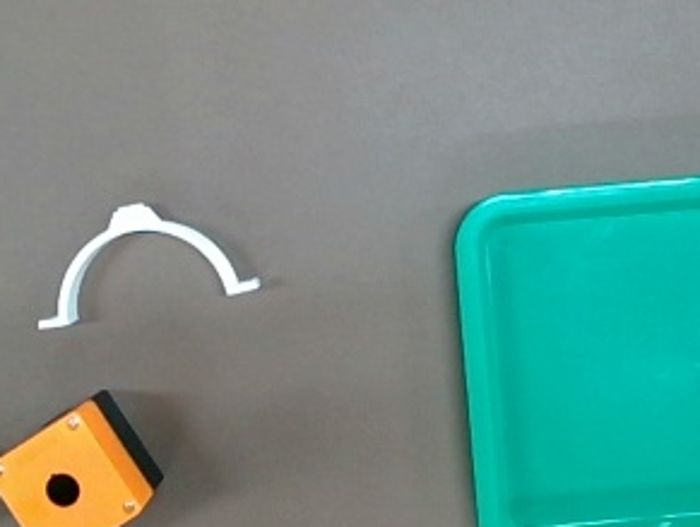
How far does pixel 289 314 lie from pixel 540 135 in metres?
0.21

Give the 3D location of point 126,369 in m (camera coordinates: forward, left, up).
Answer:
(0.664, 0.156, -0.073)

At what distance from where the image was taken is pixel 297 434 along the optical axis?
66.3 cm

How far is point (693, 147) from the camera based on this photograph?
62.6 centimetres

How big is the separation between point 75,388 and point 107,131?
0.18 metres

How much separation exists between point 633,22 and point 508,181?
0.452 ft

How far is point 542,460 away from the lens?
65.4cm

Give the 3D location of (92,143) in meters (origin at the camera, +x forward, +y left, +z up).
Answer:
(0.646, 0.177, 0.083)

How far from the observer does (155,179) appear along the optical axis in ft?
2.12

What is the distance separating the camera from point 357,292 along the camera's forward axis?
2.131 feet

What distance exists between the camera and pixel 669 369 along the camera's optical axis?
0.64 meters

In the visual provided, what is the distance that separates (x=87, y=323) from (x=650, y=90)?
1.383 ft

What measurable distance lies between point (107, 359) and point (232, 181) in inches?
6.02

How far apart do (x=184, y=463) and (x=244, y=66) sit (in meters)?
0.28

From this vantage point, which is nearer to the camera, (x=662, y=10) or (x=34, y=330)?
(x=662, y=10)

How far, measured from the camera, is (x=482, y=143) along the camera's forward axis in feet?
2.08

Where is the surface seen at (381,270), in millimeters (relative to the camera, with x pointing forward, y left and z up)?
(647, -22, -4)

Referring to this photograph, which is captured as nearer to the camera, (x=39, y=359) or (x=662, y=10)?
(x=662, y=10)

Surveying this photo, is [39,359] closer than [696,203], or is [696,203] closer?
[696,203]

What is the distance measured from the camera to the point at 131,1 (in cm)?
63.4

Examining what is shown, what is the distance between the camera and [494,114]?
63.0 cm
